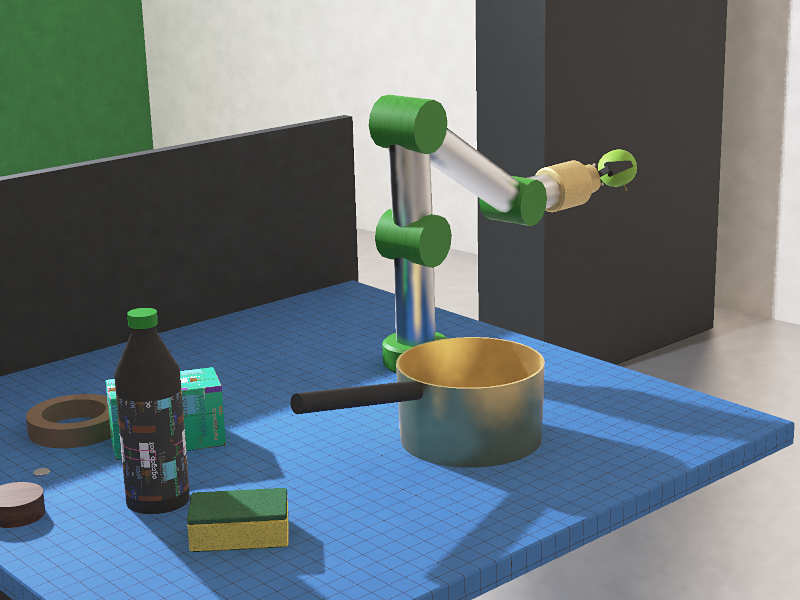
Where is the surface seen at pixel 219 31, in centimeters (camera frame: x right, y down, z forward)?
(-67.1, -99.8, 532.2)

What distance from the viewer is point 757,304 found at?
158.82 inches

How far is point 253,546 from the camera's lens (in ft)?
4.655

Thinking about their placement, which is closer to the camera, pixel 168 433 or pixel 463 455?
pixel 168 433

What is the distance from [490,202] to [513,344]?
0.382 meters

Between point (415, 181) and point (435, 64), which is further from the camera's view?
point (435, 64)

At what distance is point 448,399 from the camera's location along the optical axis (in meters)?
1.570

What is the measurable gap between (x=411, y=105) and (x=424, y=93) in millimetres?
2960

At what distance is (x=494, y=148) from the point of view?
3.463m

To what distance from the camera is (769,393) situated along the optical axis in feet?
11.421

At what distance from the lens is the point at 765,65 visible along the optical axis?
12.592 feet

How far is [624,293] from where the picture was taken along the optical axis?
365.0 cm

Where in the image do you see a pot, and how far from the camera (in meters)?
(456, 412), 1.572 meters

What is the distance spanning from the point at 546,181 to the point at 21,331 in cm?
77.8

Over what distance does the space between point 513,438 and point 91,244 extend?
69.5cm

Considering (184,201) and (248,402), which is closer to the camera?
(248,402)

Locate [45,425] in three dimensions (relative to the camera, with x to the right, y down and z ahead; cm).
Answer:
(-41.5, 14.7, 167.8)

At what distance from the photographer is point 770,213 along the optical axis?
154.96 inches
